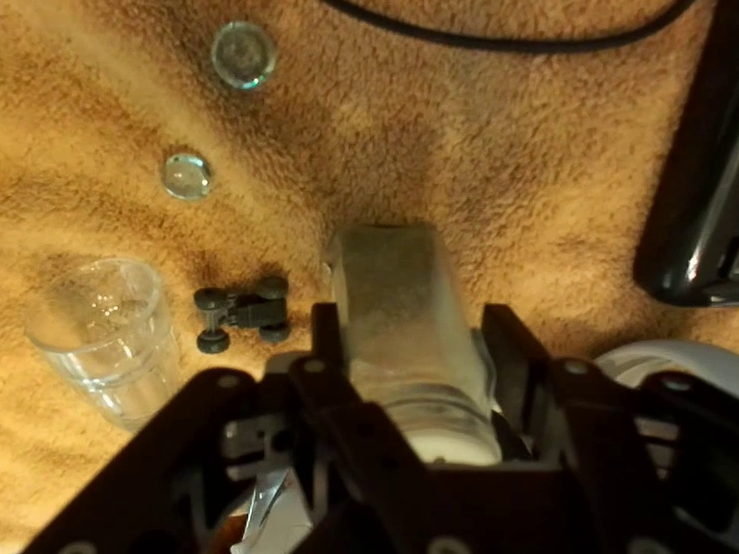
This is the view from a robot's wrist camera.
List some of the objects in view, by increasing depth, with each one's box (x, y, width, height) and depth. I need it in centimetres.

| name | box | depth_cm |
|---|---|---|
| clear glass bead | [211, 22, 65, 68] | 18.5 |
| clear glass bead | [162, 153, 49, 48] | 21.2 |

